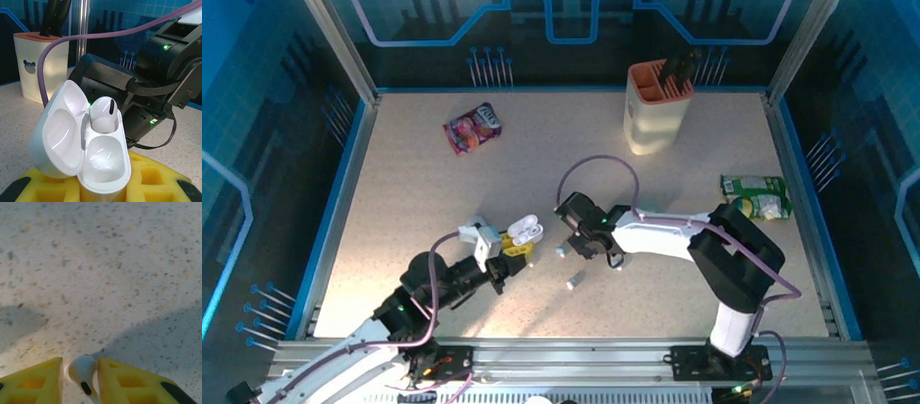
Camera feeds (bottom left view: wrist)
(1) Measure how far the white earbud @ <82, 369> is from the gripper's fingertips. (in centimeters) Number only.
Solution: 0.7
